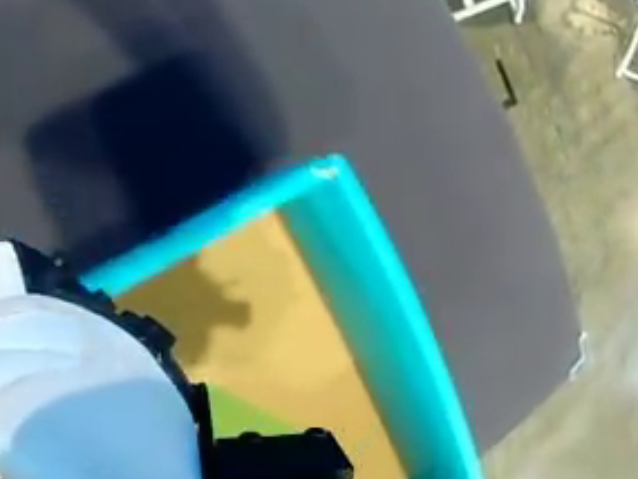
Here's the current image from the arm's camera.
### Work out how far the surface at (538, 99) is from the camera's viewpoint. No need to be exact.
1.41 m or so.

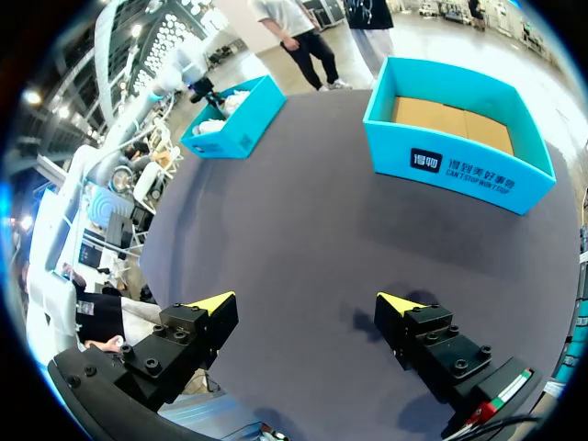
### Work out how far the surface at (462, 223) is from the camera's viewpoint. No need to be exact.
0.27 m or so.

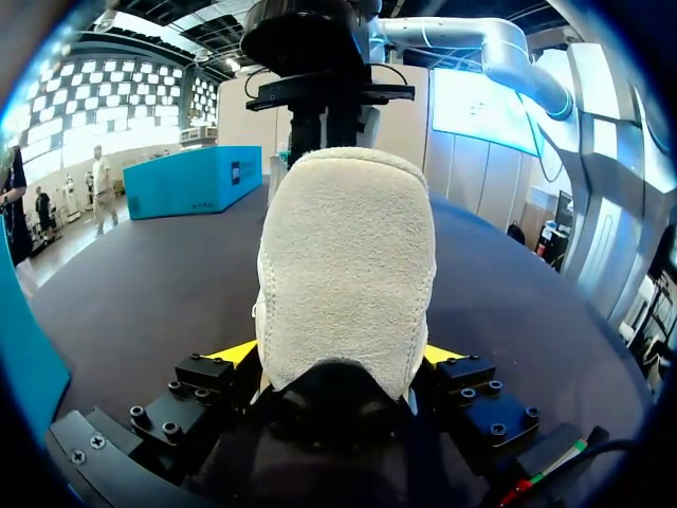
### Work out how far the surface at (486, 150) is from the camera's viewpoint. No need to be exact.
1.85 m or so.

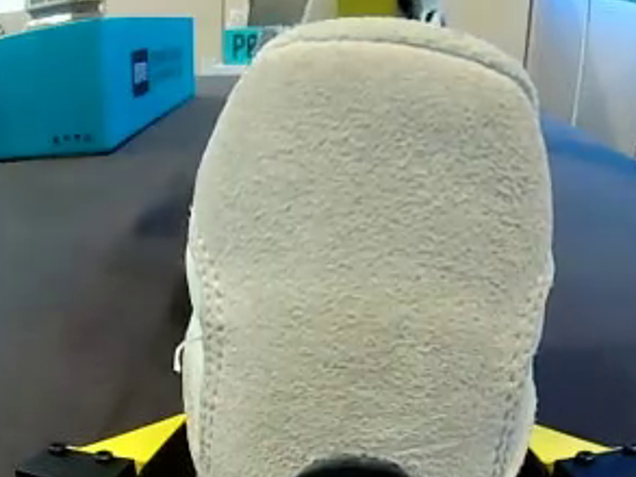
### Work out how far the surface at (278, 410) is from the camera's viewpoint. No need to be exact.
0.06 m or so.

